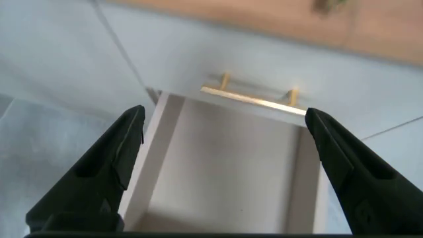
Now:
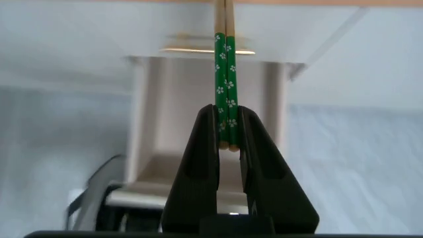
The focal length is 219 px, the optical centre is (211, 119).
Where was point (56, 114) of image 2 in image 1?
[46, 137]
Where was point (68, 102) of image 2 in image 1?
[64, 126]
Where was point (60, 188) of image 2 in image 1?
[18, 226]
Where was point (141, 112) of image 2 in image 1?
[146, 158]
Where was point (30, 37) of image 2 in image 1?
[42, 45]
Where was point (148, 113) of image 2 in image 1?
[153, 160]
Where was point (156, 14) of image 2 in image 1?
[205, 43]
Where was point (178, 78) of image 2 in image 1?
[195, 125]
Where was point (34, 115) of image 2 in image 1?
[22, 133]
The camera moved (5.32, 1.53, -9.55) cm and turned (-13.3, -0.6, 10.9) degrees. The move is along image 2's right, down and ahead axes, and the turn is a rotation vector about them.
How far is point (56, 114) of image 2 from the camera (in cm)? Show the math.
Match in image 1: (46, 137)
Lens distortion: small
With the camera's turn undone = (46, 137) rotated by (13.3, 0.6, -10.9) degrees = (52, 117)
Parallax in x = 52 - 56 = -4 px, too small to triangulate
Depth ≈ 106.7 cm
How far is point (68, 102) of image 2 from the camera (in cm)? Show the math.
Match in image 1: (64, 126)
Lens distortion: small
With the camera's turn undone = (64, 126) rotated by (13.3, 0.6, -10.9) degrees = (66, 103)
Parallax in x = 66 - 68 = -2 px, too small to triangulate
Depth ≈ 106.5 cm
